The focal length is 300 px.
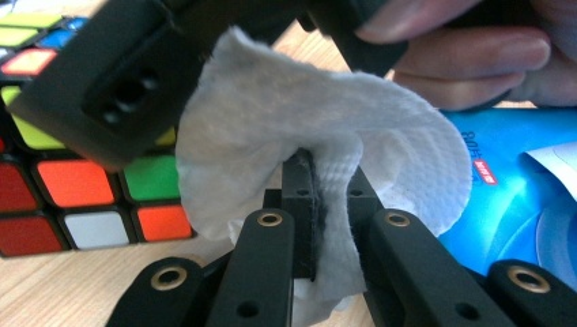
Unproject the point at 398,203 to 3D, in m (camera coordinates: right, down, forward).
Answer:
(0.035, 0.013, 0.095)

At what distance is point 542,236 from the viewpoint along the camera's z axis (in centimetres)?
10.0

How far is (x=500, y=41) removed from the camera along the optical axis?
0.280ft

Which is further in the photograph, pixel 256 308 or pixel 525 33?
pixel 525 33

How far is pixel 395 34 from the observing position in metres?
0.06

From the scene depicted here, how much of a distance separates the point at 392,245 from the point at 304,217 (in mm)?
23

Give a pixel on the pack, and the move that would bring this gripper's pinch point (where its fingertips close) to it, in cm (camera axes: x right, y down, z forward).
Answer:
(517,198), offset (7.4, 0.5, -0.6)

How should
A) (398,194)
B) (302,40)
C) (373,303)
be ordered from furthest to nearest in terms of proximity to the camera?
(302,40), (398,194), (373,303)

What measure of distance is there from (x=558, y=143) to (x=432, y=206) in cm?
7.0

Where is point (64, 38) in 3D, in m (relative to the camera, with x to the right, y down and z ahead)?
(-0.061, -0.034, 0.080)

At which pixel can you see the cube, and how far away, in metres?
(74, 184), 0.076 metres

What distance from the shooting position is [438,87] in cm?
10.2

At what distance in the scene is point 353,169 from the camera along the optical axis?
0.274 feet

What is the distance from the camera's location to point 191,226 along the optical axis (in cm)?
9.8

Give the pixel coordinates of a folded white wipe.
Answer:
[306, 123]

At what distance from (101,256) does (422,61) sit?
0.574 ft

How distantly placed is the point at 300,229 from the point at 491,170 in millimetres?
87

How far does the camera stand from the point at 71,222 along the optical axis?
0.273ft

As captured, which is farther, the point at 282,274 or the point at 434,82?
the point at 434,82

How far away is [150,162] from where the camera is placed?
0.08 meters
